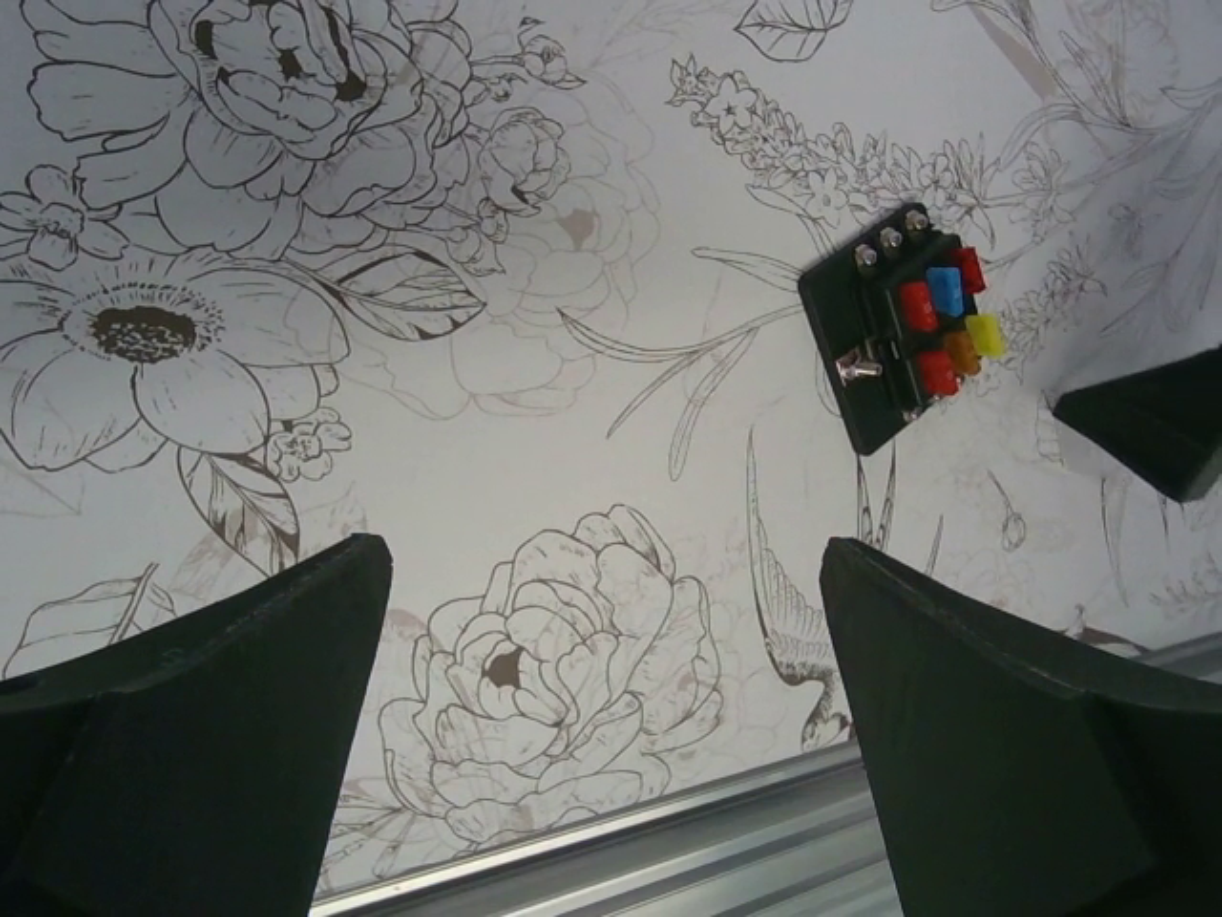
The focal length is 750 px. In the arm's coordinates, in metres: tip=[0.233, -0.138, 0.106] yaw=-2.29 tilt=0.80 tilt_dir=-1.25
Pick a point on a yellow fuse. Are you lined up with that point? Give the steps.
Yellow fuse: pixel (982, 325)
Where the gripper would land if lowered vertically: (442, 456)
Error right in the image ≈ 0.216 m
Error up in the image ≈ 0.039 m
Image right, in the arm's axes = (cos(yaw), sin(yaw)) = (cos(-2.29), sin(-2.29)) = (-0.659, -0.752)
Image up, in the arm's axes = (-sin(yaw), cos(yaw)) = (0.752, -0.659)
Move = error right × image right + error up × image up = 0.216 × (-0.659, -0.752) + 0.039 × (0.752, -0.659) = (-0.113, -0.188) m
Target = tip + move = (0.233, -0.138) + (-0.113, -0.188) = (0.120, -0.326) m
Length of the move = √((-0.113)² + (-0.188)²) = 0.219 m
Lined up (within 0.02 m)? 0.219 ≥ 0.02, so no
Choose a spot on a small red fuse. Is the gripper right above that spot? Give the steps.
Small red fuse: pixel (965, 256)
Where the gripper would land if lowered vertically: (442, 456)
Error right in the image ≈ 0.203 m
Error up in the image ≈ 0.066 m
Image right, in the arm's axes = (cos(yaw), sin(yaw)) = (cos(-2.29), sin(-2.29)) = (-0.659, -0.752)
Image up, in the arm's axes = (-sin(yaw), cos(yaw)) = (0.752, -0.659)
Move = error right × image right + error up × image up = 0.203 × (-0.659, -0.752) + 0.066 × (0.752, -0.659) = (-0.084, -0.196) m
Target = tip + move = (0.233, -0.138) + (-0.084, -0.196) = (0.149, -0.334) m
Length of the move = √((-0.084)² + (-0.196)²) = 0.213 m
Lined up (within 0.02 m)? 0.213 ≥ 0.02, so no
